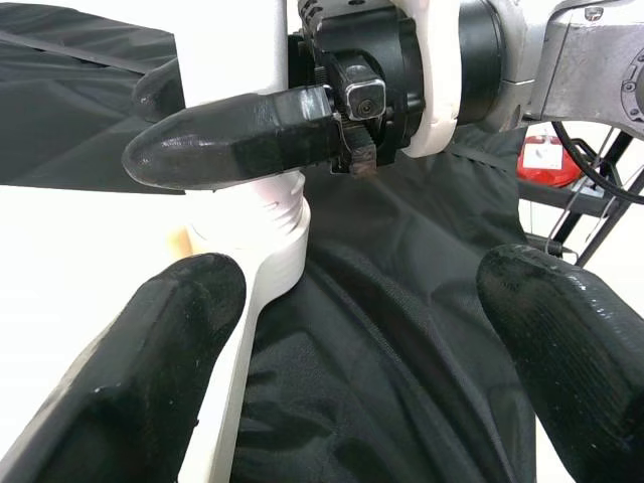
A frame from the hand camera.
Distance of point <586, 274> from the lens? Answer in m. 0.07 m
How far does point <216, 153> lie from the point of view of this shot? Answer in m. 0.12 m
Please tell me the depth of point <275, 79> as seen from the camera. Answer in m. 0.13 m
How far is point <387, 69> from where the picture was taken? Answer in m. 0.12 m
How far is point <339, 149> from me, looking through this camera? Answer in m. 0.13 m
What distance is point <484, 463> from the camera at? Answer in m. 0.14 m
